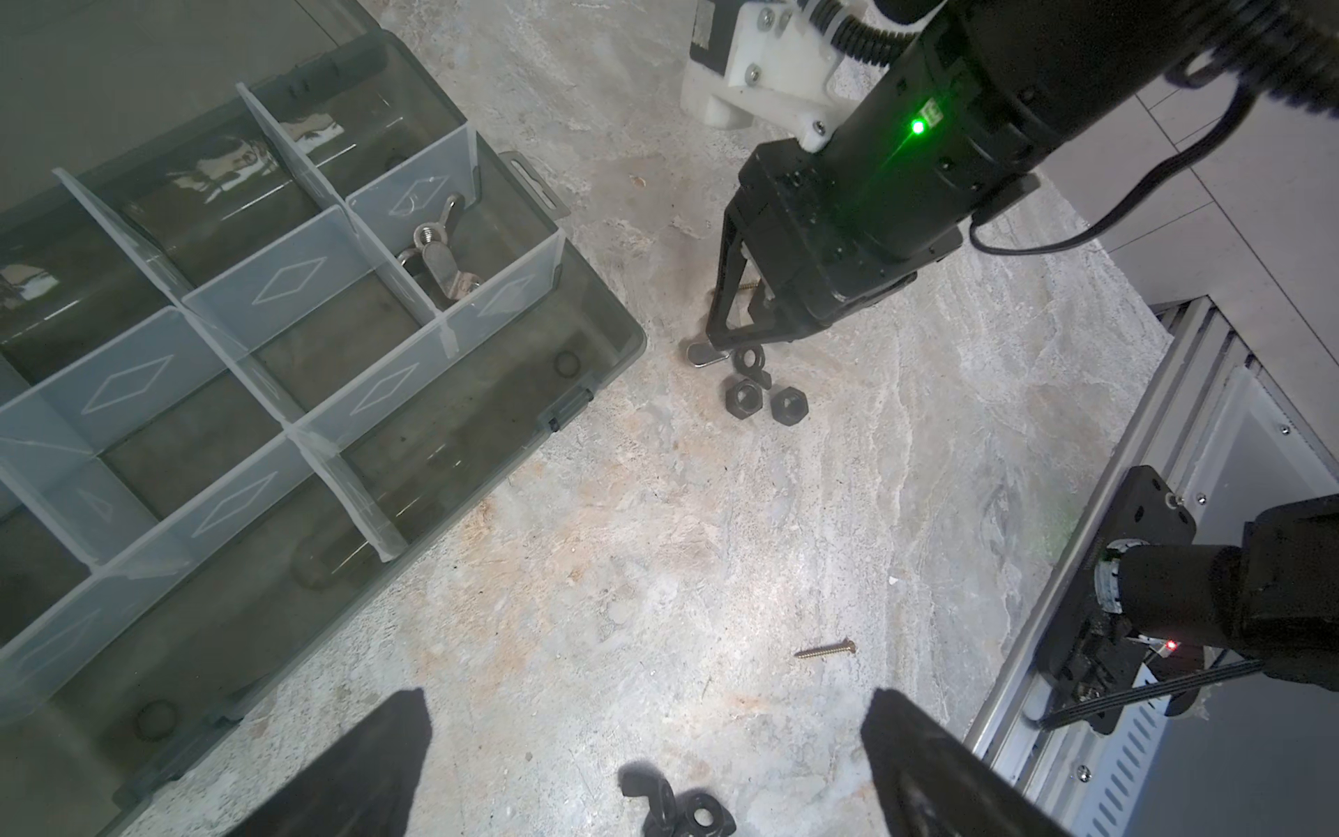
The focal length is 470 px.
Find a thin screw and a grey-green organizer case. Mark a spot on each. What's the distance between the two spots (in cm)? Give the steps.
Thin screw: pixel (844, 646), depth ≈ 29.6 cm
Grey-green organizer case: pixel (206, 559), depth ≈ 21.7 cm
Difference in the image plane ≈ 33.7 cm
Depth difference = 29.6 − 21.7 = 7.9 cm
Total distance = √(difference in the image plane² + depth difference²) = √(33.7² + 7.9²) = 34.6 cm
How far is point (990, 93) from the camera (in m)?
0.14
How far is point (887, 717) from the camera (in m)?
0.09
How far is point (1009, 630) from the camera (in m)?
0.34
